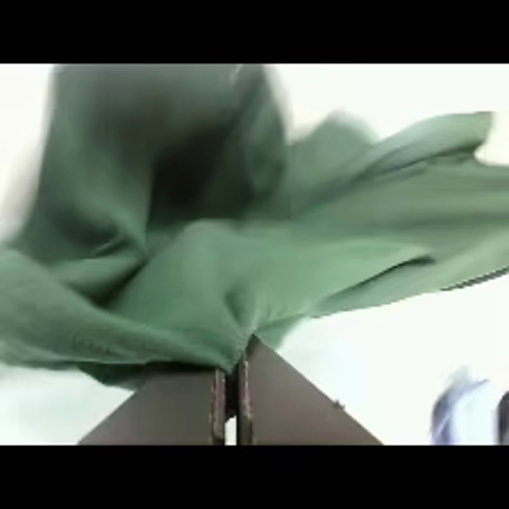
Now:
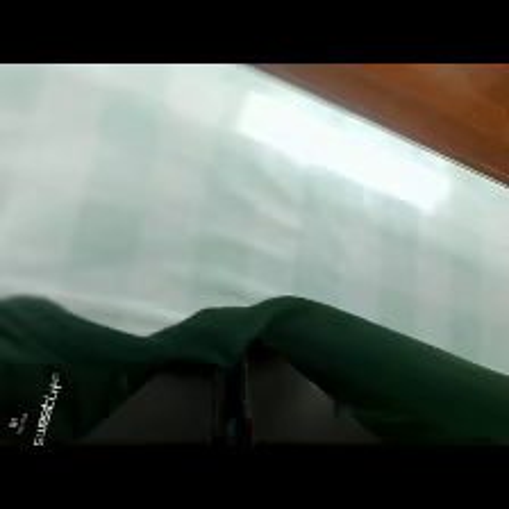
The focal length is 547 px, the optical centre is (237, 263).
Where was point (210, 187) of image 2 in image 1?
out of view
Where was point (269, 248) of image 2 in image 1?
out of view
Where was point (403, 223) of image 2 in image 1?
out of view
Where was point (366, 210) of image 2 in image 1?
out of view
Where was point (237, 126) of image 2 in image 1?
out of view
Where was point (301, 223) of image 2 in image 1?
out of view
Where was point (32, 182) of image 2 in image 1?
out of view
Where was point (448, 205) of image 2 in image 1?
out of view
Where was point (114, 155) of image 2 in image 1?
out of view
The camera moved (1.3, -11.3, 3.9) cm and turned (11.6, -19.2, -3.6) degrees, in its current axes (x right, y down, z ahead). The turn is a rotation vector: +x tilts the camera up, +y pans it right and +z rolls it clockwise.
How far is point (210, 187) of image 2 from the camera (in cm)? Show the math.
In image 1: out of view, so can't triangulate
Estimated depth ≈ 36.3 cm
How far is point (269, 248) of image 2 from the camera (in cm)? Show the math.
In image 1: out of view, so can't triangulate
Estimated depth ≈ 37.6 cm
